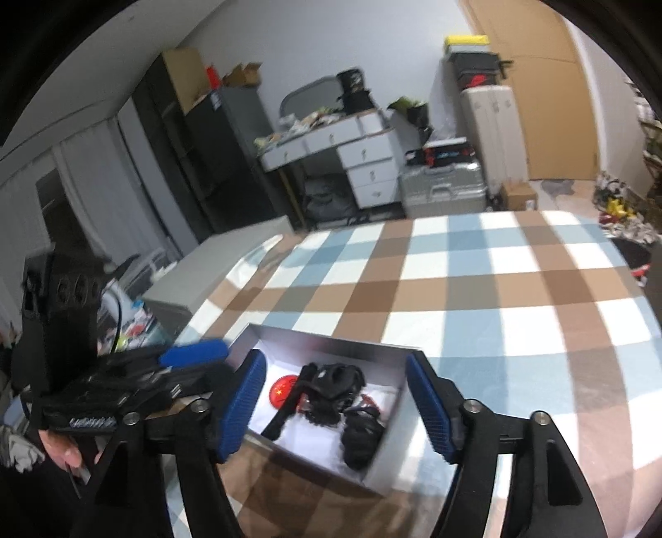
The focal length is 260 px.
Comparing how far point (153, 162) and the checked cloth at (475, 289) are from the camera, the farther is point (153, 162).
The camera sees the round red badge at (282, 388) at a depth of 0.239m.
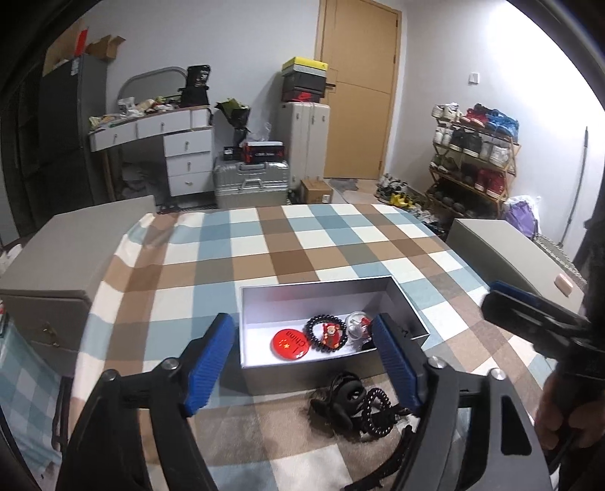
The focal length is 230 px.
Comparing how far the bed at (340, 242) and the red round badge at (289, 343) are from the camera, the farther is the bed.
The camera sees the open grey box at (325, 298) at a depth of 0.268m.
